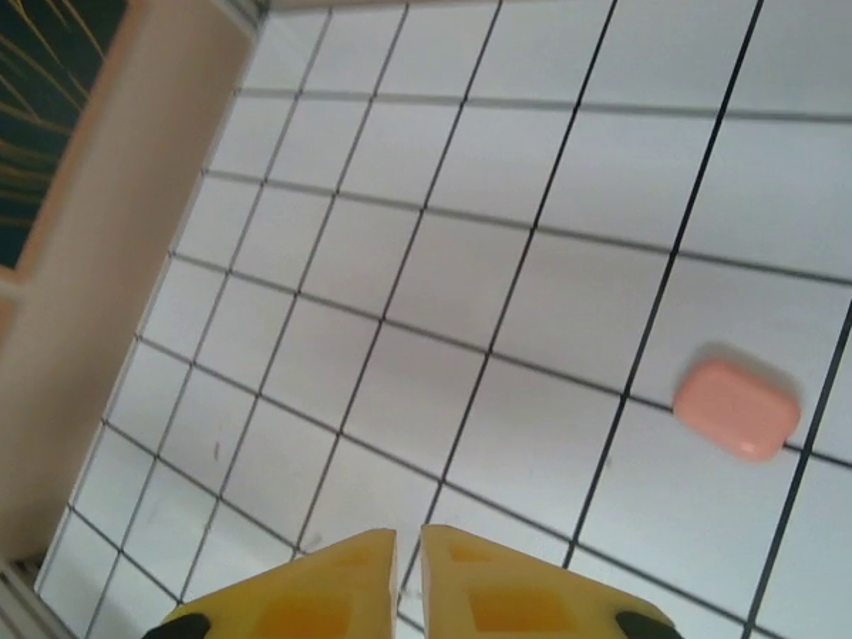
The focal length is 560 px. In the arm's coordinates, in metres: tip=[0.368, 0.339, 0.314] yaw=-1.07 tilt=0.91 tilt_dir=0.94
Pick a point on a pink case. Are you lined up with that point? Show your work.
Pink case: pixel (738, 407)
Where the gripper would land if it went straight down: (639, 541)
Gap right in the picture ≈ 0.066 m
Gap up in the picture ≈ 0.070 m
Picture right, in the arm's axes = (cos(yaw), sin(yaw)) = (cos(-1.07), sin(-1.07)) = (0.480, -0.877)
Picture up, in the arm's axes = (-sin(yaw), cos(yaw)) = (0.877, 0.480)
Move = gap right * picture right + gap up * picture up = 0.066 * (0.480, -0.877) + 0.070 * (0.877, 0.480) = (0.093, -0.024) m
Goal = tip + move = (0.368, 0.339) + (0.093, -0.024) = (0.461, 0.315) m
Length of the move = sqrt(0.093^2 + (-0.024)^2) = 0.096 m
Lined up (within 0.02 m)? 0.096 >= 0.02, so no
